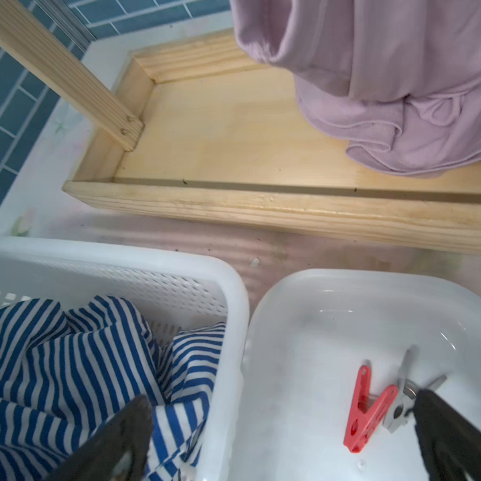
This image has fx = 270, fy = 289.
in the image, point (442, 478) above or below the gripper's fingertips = Below
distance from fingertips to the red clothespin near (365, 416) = 14 centimeters
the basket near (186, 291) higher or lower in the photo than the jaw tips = Higher
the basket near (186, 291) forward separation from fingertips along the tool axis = 12 centimeters
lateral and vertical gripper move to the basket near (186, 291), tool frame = Left 8 centimeters; down 4 centimeters
